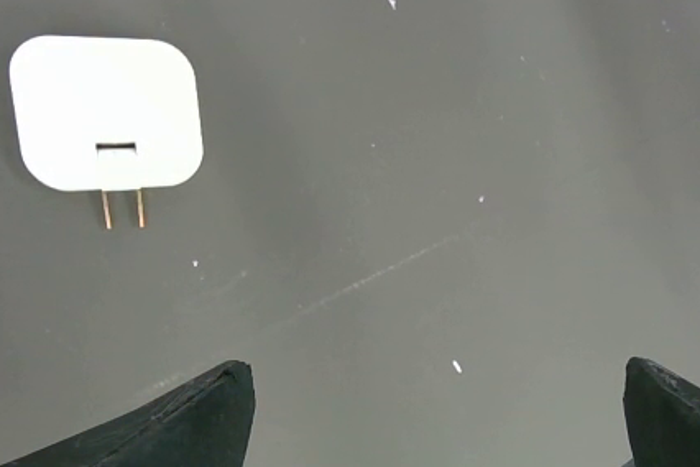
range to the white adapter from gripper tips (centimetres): 18
